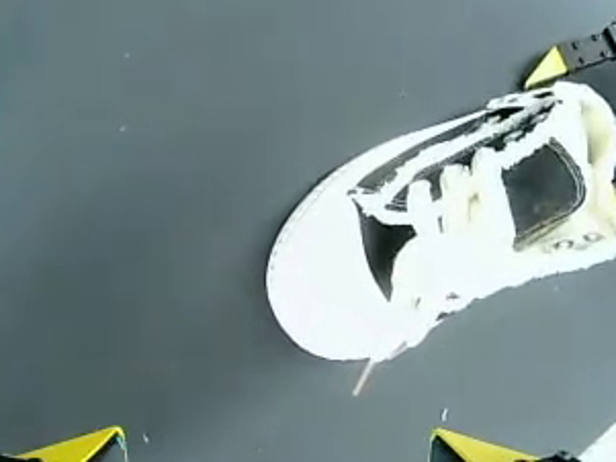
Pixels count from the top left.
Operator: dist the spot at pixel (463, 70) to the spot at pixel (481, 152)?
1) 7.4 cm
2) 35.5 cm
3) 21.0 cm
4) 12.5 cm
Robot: 4
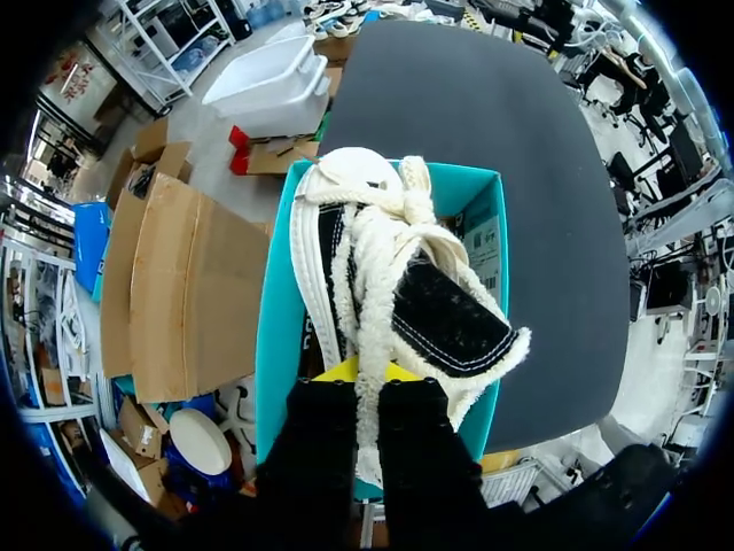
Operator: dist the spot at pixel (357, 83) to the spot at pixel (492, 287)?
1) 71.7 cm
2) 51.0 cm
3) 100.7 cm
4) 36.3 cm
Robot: 2
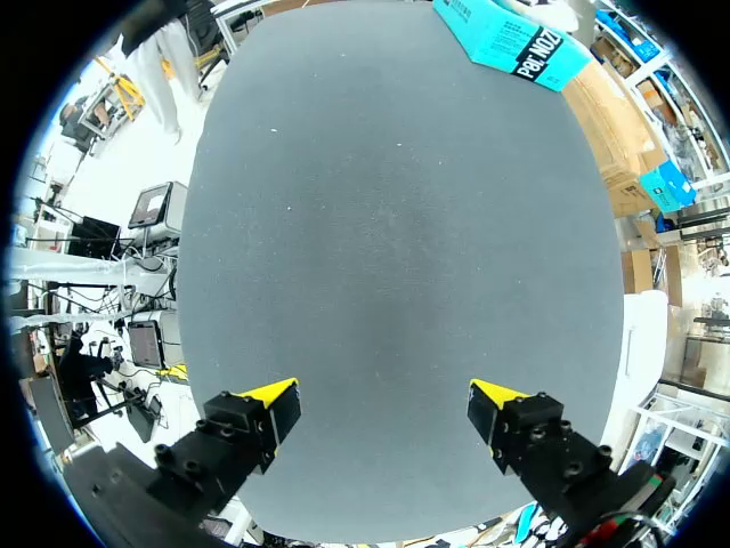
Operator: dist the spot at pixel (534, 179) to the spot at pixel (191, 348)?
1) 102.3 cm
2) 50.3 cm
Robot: 2
